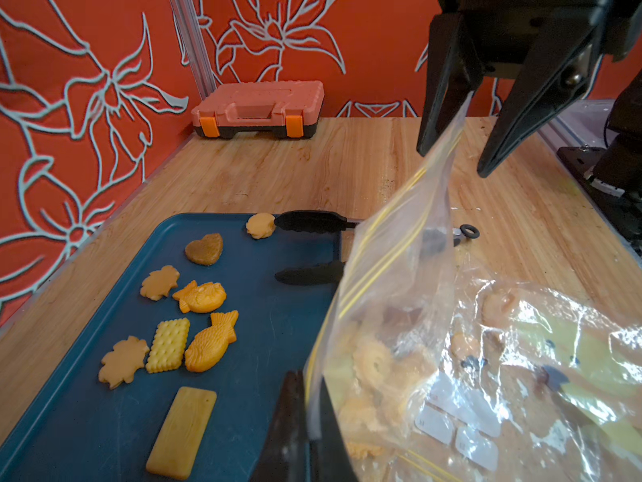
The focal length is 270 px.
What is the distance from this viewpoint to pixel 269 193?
0.450 metres

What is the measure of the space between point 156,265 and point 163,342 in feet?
0.398

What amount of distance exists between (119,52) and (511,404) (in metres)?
0.712

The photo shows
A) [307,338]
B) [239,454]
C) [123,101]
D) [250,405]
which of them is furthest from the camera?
[123,101]

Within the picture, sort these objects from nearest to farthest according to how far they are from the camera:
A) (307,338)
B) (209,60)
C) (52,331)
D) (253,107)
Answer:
(307,338) < (52,331) < (253,107) < (209,60)

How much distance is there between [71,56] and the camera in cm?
37.7

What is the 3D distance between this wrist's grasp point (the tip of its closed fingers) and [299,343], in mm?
179

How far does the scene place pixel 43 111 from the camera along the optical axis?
34.9 centimetres

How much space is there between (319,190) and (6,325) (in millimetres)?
429

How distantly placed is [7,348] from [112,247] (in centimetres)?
14.7

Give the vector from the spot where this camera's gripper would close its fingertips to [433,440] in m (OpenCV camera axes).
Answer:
(0.092, 0.098, 0.123)

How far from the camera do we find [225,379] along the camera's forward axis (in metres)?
0.248

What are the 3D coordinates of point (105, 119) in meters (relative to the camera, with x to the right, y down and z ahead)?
(-0.370, -0.195, 0.438)

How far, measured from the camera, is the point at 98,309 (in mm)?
298

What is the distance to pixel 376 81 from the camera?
659 millimetres

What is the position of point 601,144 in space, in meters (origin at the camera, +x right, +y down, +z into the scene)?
(0.484, -0.157, 0.485)

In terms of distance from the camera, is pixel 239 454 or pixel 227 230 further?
pixel 227 230

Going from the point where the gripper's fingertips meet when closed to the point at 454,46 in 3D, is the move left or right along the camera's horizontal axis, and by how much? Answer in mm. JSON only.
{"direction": "right", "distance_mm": 88}

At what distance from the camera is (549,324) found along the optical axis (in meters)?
0.273

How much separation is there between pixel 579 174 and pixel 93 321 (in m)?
0.682

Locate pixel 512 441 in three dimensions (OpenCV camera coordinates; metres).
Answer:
(0.144, 0.142, 0.216)

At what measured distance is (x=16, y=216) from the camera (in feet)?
1.081

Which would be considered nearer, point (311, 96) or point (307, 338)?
point (307, 338)

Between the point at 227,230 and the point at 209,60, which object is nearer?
the point at 227,230

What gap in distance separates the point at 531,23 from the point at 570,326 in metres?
0.254

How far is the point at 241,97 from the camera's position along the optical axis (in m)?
0.602

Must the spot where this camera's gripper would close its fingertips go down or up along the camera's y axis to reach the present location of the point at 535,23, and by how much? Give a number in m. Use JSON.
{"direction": "up", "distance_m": 0.167}
